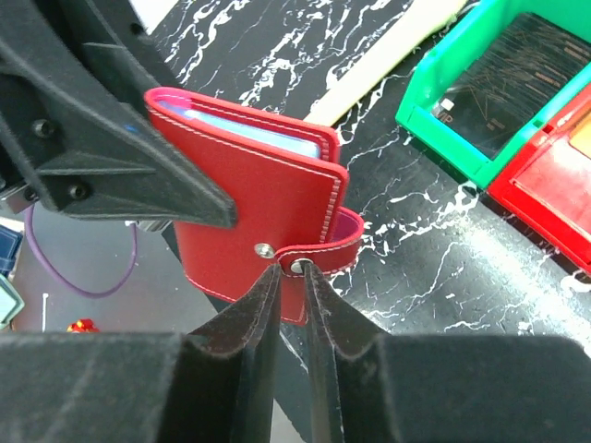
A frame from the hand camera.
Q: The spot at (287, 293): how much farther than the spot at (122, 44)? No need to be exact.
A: 29 millimetres
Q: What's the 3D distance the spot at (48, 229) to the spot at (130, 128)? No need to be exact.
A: 613 millimetres
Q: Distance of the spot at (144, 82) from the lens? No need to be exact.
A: 142 millimetres
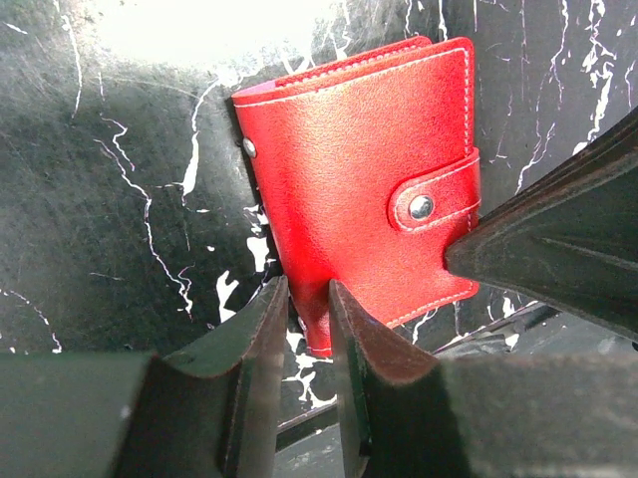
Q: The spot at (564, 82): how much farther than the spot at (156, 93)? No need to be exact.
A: 53 millimetres
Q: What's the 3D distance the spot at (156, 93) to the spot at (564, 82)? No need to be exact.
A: 168 millimetres
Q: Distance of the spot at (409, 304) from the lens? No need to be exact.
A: 162 millimetres
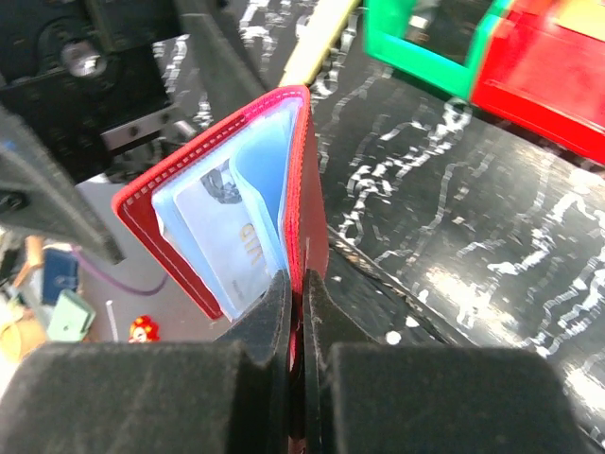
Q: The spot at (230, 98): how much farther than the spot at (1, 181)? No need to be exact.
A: 56 millimetres
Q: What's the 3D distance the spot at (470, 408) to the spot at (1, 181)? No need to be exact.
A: 168 millimetres
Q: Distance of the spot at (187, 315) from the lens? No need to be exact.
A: 573 millimetres
